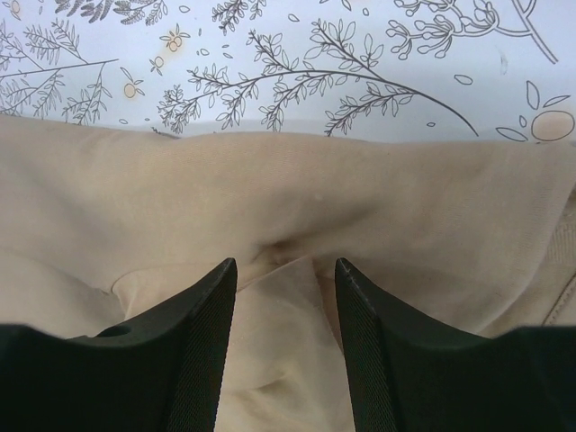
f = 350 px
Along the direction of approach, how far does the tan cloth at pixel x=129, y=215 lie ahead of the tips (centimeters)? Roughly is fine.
About 4 cm, forward only.
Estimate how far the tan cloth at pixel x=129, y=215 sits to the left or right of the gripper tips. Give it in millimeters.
Close to 86 mm left.
